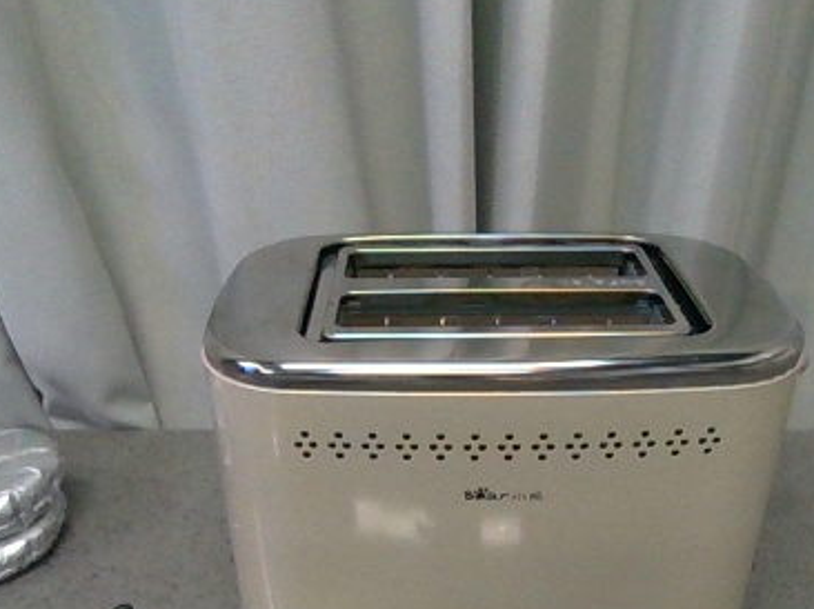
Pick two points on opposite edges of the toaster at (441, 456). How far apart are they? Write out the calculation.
Actual size ≈ 23.2 cm
Edges: (221, 456), (775, 456)
Apparent size = 775 - 221 = 554 px
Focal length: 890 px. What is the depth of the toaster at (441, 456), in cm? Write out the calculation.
Depth = focal length * actual size / apparent size = 890 * 23.2 / 554 = 37.3 cm
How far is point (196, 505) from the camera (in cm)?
56.7
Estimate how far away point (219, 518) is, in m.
0.555
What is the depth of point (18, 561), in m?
0.504
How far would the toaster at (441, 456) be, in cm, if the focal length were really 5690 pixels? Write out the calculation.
Depth = focal length * actual size / apparent size = 5690 * 23.2 / 554 = 238.3 cm
